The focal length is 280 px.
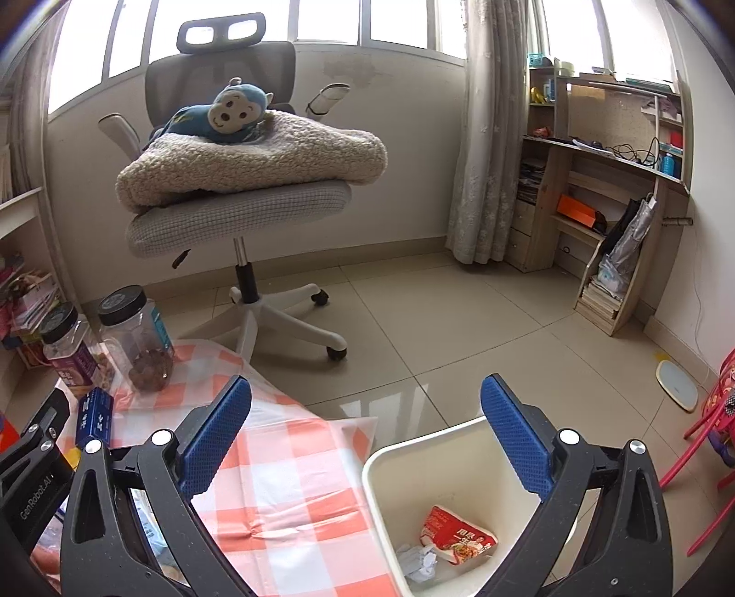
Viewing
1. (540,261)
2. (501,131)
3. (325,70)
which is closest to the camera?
(325,70)

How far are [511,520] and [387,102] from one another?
147.3cm

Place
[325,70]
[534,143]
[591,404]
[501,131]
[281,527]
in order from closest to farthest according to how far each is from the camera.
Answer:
[281,527] → [591,404] → [325,70] → [501,131] → [534,143]

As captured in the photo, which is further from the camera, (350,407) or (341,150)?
(350,407)

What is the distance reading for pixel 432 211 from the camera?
4.681 feet

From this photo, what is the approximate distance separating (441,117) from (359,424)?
1.40 metres

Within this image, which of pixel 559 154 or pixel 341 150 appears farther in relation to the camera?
pixel 559 154

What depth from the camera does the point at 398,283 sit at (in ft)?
4.03

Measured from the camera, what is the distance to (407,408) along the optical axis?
68.1cm

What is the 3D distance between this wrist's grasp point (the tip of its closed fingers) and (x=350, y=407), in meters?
0.60

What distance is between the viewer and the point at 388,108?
107.8 cm

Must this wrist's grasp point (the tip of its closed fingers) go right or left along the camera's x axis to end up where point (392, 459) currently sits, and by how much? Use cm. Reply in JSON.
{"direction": "right", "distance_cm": 3.0}

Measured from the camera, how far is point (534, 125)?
1.25m

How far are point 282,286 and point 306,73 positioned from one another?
0.95m

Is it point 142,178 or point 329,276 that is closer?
point 142,178

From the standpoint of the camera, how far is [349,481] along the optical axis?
0.28 m

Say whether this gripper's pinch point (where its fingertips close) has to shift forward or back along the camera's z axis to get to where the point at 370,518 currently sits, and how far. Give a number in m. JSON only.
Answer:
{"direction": "forward", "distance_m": 0.109}

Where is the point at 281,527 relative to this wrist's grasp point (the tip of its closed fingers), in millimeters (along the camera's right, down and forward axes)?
(-94, 209, 93)

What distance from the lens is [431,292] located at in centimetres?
117.1

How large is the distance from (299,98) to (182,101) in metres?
0.51

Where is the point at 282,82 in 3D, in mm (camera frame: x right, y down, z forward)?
(-273, -701, 681)

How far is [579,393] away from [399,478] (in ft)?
2.29

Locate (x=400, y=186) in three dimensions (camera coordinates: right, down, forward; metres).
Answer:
(0.162, -0.557, 1.300)

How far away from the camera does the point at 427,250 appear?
1.51 meters

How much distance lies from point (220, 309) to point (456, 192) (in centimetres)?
119.0

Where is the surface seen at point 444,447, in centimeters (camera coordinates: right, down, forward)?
(10.5, 20.0, 33.8)

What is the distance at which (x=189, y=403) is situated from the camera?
35.3cm
